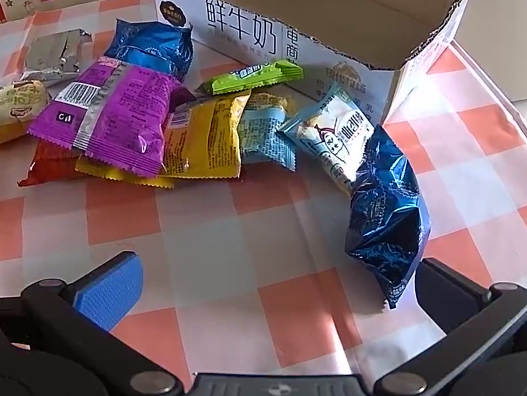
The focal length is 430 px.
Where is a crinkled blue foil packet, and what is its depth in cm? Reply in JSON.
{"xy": [388, 222], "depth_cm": 23.4}
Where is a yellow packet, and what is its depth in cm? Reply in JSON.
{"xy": [200, 133], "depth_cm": 27.2}
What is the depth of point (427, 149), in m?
0.345
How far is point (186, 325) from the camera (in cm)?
24.9
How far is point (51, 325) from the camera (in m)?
0.069
